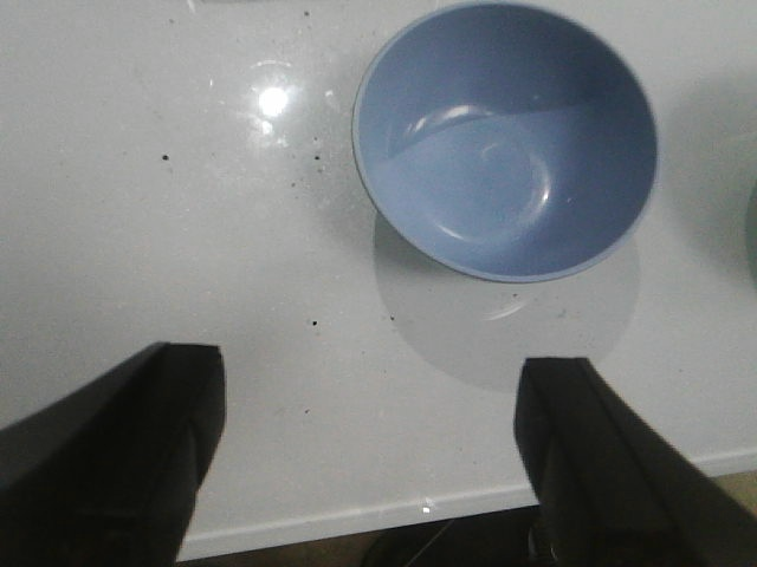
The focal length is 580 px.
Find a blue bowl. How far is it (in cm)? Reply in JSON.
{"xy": [505, 142], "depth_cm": 30.8}
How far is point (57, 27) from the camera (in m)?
0.32
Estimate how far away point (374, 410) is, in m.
0.27
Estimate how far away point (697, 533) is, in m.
0.07
